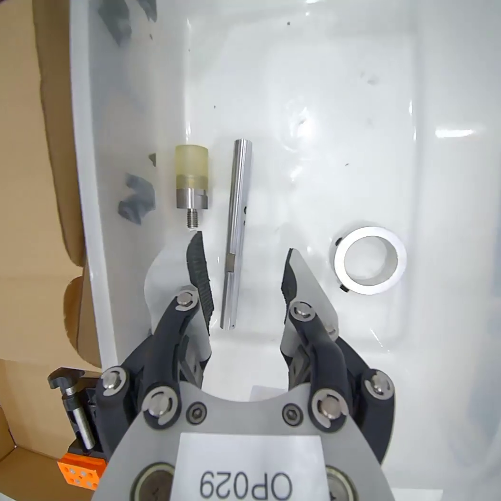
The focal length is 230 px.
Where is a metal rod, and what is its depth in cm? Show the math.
Location: (241, 164)
Endpoints: (227, 329), (244, 139)
Size in pixels = sqrt((244 - 227)^2 + (329 - 139)^2) = 191 px
Real size: about 15.8 cm
Depth = focal length * real size / size in pixels = 230 * 15.8 / 191 = 19.0 cm
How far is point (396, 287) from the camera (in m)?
0.171
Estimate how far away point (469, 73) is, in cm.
14.1
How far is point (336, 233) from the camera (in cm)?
17.3
